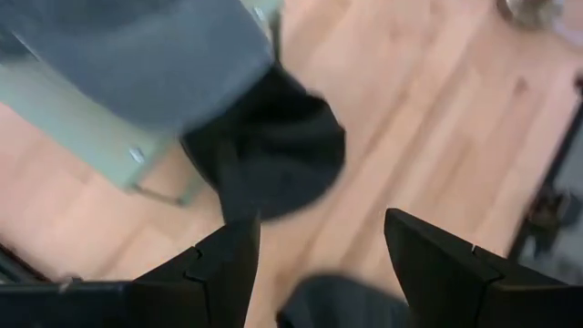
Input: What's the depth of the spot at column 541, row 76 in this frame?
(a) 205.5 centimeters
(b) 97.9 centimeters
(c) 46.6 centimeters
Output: c
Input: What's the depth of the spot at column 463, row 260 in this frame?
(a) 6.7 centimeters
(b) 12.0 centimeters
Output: a
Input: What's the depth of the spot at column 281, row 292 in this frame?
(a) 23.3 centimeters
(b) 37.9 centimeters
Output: b
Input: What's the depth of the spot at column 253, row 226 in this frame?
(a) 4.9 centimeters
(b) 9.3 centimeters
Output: b
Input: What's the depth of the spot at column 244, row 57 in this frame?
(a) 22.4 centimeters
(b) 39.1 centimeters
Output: a
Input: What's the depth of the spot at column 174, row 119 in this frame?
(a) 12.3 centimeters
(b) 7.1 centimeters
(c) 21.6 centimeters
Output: c
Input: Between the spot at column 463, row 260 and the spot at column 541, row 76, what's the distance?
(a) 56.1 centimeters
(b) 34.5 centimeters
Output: a
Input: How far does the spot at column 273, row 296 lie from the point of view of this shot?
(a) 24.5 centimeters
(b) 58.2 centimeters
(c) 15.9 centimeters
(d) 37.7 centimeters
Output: d
